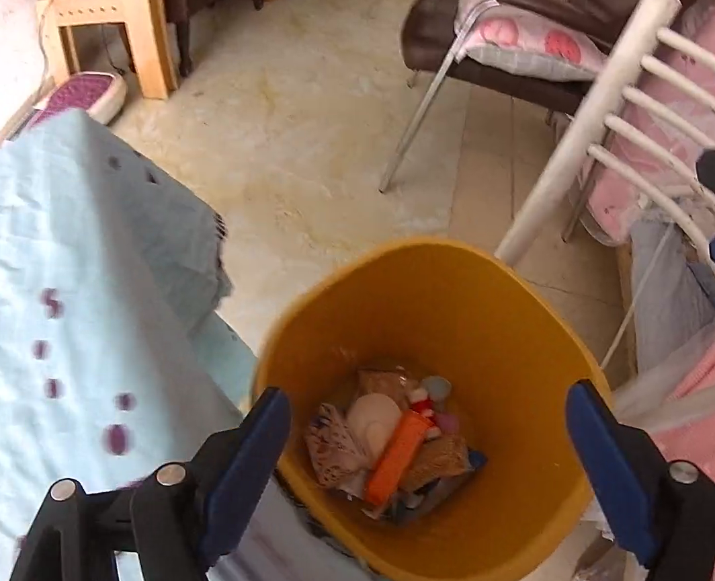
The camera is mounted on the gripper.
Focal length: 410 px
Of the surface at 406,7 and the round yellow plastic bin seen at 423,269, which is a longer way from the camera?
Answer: The surface at 406,7.
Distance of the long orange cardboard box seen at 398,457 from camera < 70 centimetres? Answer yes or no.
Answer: Yes.
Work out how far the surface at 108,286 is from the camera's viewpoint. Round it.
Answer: Approximately 14 centimetres.
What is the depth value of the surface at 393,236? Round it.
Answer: Approximately 108 centimetres.
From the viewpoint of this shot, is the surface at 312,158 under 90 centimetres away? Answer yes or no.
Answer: No.
